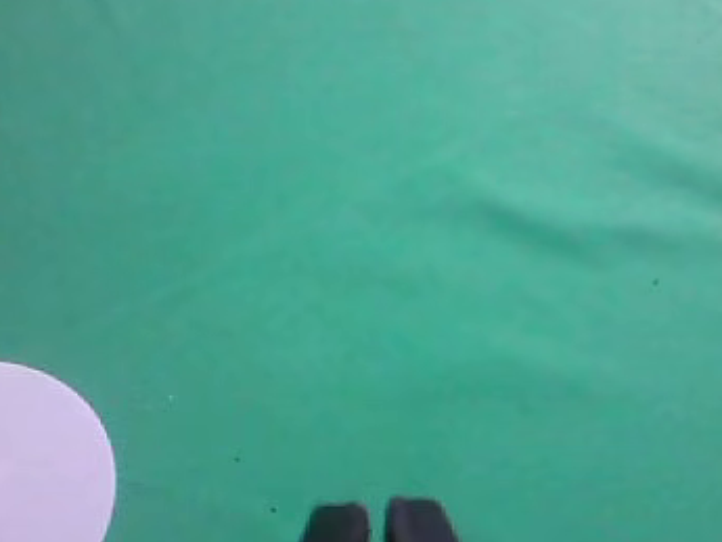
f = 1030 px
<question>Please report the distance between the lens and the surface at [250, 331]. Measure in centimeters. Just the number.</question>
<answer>39.0</answer>
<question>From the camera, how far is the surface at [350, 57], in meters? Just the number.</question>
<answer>0.474</answer>
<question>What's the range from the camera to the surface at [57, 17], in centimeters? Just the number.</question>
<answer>52.8</answer>
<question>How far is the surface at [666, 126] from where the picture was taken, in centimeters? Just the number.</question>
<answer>41.6</answer>
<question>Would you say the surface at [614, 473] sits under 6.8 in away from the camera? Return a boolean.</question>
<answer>False</answer>
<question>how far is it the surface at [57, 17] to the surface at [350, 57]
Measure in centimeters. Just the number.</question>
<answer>16.1</answer>
